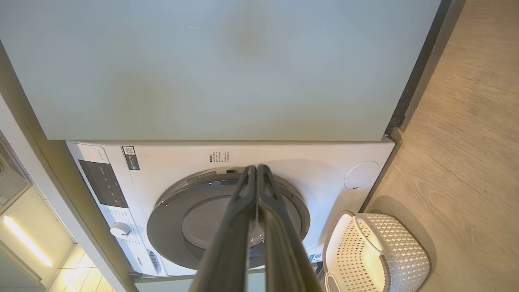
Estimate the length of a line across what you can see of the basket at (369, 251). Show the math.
Real size ≈ 30.3 cm
Edges: (323, 251), (424, 251)
Size in the image = 424 - 323 = 101 px
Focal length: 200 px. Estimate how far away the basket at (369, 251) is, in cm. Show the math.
Depth = focal length · real size / size in the image = 200 · 30.3 / 101 = 60.0 cm
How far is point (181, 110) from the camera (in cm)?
39.5
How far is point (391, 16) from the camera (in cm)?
36.0
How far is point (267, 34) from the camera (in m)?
0.348
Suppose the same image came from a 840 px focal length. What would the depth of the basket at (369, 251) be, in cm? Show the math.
Depth = focal length · real size / size in the image = 840 · 30.3 / 101 = 252.0 cm
